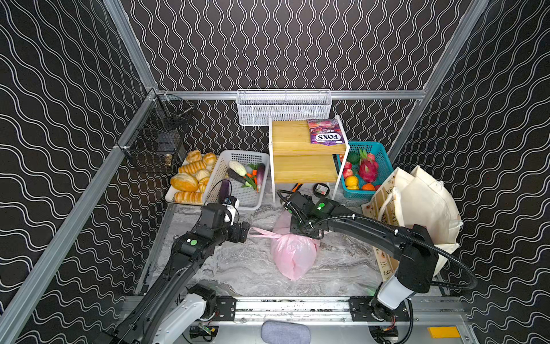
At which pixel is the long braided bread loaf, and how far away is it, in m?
(187, 197), 1.032 m
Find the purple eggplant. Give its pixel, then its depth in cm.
(260, 172), 107.7 cm
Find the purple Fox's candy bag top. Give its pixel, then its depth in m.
(328, 132), 0.817 m
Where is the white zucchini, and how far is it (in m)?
(237, 167), 1.093 m
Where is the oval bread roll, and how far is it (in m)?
(181, 181), 1.056 m
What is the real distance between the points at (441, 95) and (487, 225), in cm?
54.0
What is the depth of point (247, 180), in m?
1.083
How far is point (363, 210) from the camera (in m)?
1.013
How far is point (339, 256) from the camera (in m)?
0.882
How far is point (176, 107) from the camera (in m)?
1.021
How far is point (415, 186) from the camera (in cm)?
79.1
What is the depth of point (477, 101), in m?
0.709
